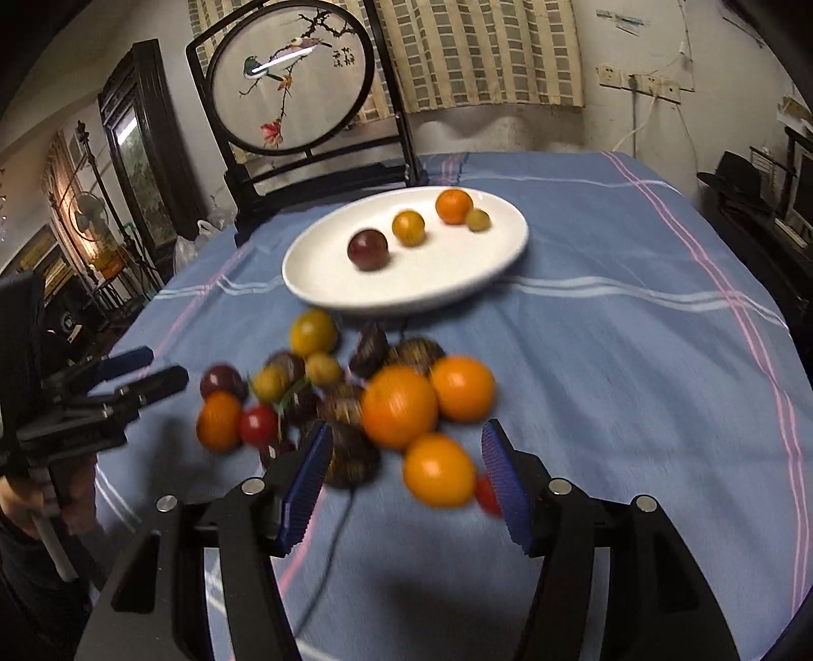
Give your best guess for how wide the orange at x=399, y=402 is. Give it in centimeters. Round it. About 4 centimeters.
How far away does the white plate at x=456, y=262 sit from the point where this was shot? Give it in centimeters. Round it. The camera is 30 centimeters from the white plate at x=456, y=262.
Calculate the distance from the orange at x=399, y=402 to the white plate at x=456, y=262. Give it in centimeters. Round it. I get 19 centimeters.
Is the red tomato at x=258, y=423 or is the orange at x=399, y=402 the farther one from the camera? That's the red tomato.
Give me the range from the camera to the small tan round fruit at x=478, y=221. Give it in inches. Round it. Roughly 13 inches.
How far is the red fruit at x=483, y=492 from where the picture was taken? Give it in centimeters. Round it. The depth is 13 centimeters.
